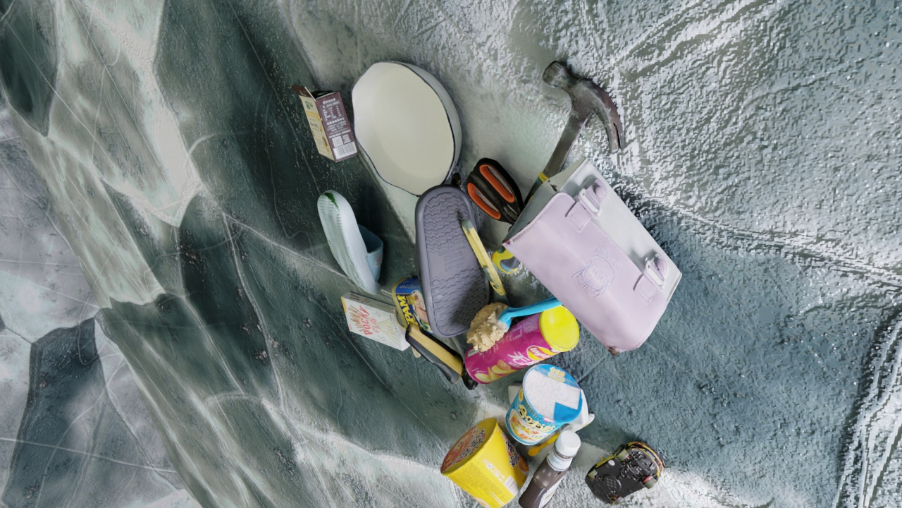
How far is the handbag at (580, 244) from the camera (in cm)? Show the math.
Opposite edges: (535, 191), (661, 317)
Actual size ≈ 21.2 cm
Apparent size = √((661 - 535)² + (317 - 191)²) = 178 px
Focal length ≈ 650 px
Depth = focal length × actual size / apparent size = 650 × 21.2 / 178 = 77.4 cm
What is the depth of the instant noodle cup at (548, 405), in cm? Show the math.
Opposite edges: (562, 369), (525, 445)
Actual size ≈ 13.1 cm
Apparent size = √((562 - 525)² + (445 - 369)²) = 85 px
Depth = focal length × actual size / apparent size = 650 × 13.1 / 85 = 100.2 cm
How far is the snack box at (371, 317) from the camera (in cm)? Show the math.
Opposite edges: (341, 296), (408, 347)
Actual size ≈ 16.8 cm
Apparent size = √((408 - 341)² + (347 - 296)²) = 84 px
Depth = focal length × actual size / apparent size = 650 × 16.8 / 84 = 130.0 cm
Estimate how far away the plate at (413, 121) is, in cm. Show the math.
Opposite edges: (410, 64), (410, 194)
Actual size ≈ 19.5 cm
Apparent size = 194 - 64 = 130 px
Depth = focal length × actual size / apparent size = 650 × 19.5 / 130 = 97.5 cm
